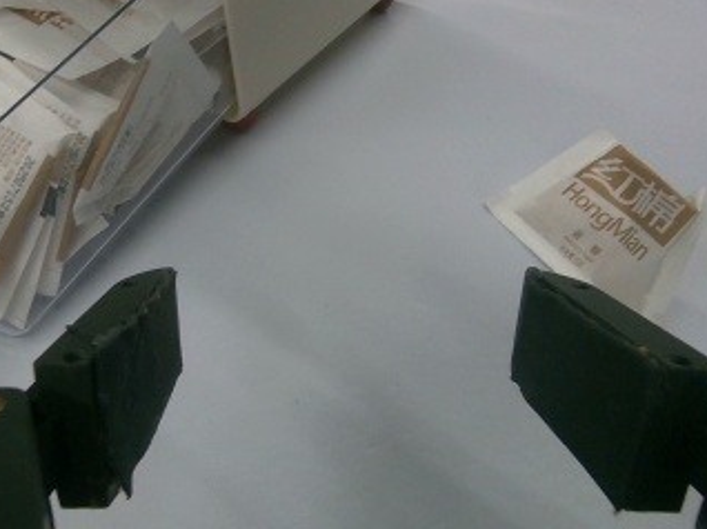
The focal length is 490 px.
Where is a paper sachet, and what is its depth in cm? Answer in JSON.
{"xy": [594, 212], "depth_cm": 16.0}
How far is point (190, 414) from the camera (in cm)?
14.0
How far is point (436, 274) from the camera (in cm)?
16.5
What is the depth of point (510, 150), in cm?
20.0
